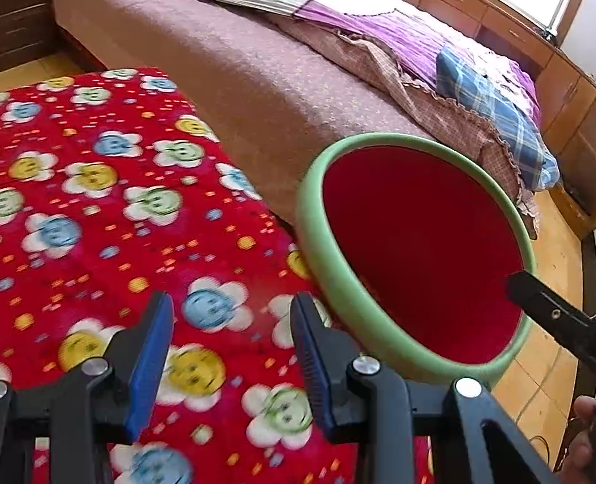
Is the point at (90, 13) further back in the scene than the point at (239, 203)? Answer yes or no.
Yes
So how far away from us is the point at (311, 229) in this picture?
Approx. 22.4 cm
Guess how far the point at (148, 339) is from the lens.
Approx. 8.6 cm
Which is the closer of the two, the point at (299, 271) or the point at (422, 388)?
The point at (422, 388)
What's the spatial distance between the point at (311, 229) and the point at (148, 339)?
Approx. 15.1 cm
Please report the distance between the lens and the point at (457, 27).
Approx. 215.9 cm
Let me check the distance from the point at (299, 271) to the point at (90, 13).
Approx. 125.4 cm
